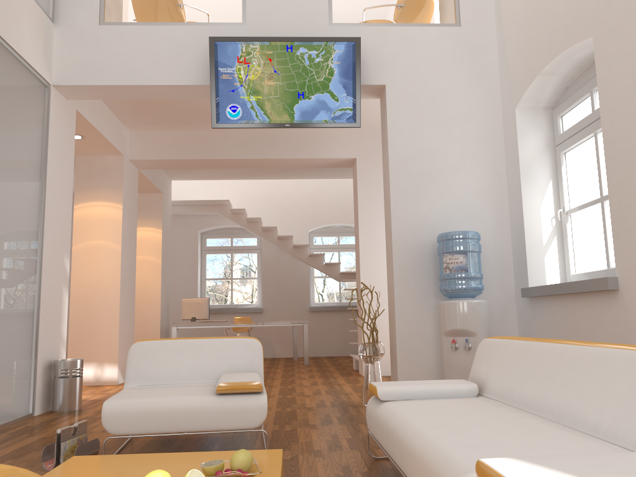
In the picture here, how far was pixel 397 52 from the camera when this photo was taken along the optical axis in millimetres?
5357

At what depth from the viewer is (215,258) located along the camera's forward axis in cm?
1347

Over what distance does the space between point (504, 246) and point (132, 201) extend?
5107mm

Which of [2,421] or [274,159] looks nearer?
[2,421]

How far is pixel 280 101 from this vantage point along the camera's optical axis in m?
5.11

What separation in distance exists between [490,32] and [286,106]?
217cm

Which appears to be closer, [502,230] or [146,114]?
[502,230]

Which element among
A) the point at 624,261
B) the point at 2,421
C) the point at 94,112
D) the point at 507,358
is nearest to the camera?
the point at 507,358

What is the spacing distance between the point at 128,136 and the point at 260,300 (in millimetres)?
5047

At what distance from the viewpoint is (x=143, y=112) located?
274 inches

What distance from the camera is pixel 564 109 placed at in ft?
15.6

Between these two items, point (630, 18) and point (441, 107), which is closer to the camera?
point (630, 18)

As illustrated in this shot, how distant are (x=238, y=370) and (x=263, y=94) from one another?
2.61m

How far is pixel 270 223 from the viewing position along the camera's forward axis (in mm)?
11531

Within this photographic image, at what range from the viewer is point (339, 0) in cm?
543

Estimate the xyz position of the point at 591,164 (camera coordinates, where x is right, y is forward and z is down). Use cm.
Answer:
(246, 496, -66)

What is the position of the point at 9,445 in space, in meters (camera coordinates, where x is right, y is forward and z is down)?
(-2.02, 3.61, 1.35)

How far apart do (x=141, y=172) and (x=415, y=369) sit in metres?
5.28

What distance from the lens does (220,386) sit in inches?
124

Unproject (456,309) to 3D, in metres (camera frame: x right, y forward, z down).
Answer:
(1.15, 4.59, 0.59)

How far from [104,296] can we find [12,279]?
2.73 m

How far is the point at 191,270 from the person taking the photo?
1132 centimetres

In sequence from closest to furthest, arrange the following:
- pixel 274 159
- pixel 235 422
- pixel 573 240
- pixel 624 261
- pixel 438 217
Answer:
pixel 235 422, pixel 624 261, pixel 573 240, pixel 438 217, pixel 274 159
